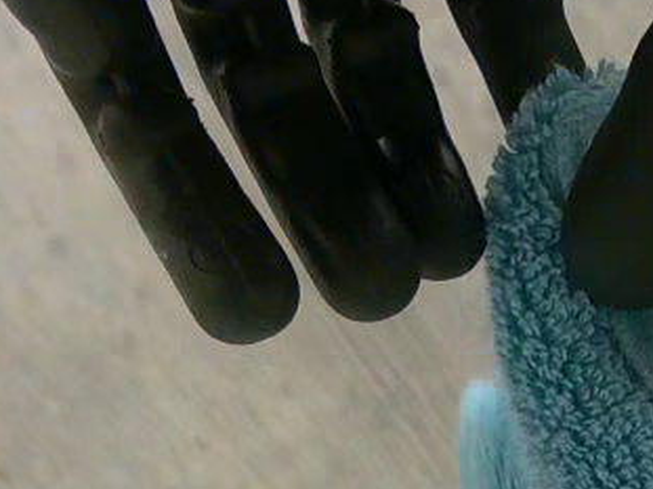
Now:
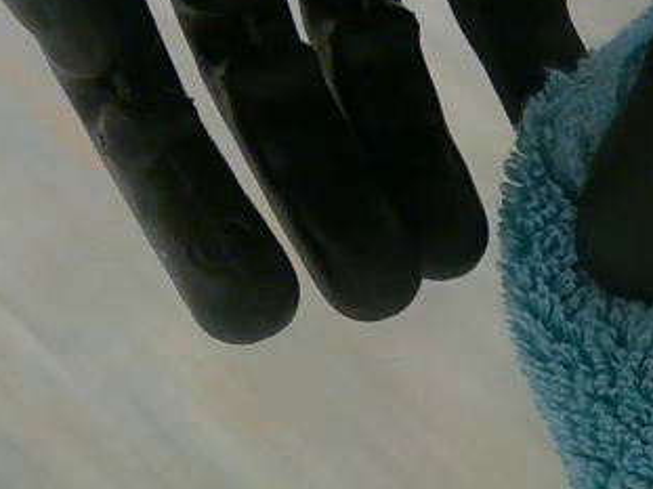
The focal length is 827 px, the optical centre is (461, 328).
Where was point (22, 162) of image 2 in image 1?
out of view
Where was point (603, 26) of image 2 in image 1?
hidden
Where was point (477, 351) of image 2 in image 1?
out of view
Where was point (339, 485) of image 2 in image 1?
out of view
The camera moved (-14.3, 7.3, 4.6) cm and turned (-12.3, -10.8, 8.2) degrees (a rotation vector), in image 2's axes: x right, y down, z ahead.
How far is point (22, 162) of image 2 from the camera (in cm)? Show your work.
In image 1: out of view, so can't triangulate
Depth ≈ 53.4 cm
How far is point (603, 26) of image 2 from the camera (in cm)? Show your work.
In image 1: hidden, so can't triangulate
Depth ≈ 52.4 cm
